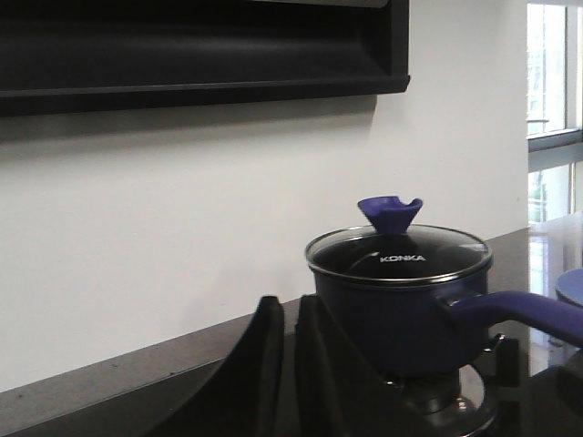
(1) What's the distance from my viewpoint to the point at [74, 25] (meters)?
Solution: 0.450
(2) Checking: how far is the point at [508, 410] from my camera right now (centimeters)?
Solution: 39.1
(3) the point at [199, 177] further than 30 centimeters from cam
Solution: yes
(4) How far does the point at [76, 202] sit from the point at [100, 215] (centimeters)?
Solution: 3.0
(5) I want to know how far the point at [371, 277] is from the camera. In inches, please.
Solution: 14.0
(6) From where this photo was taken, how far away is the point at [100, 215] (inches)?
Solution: 20.8
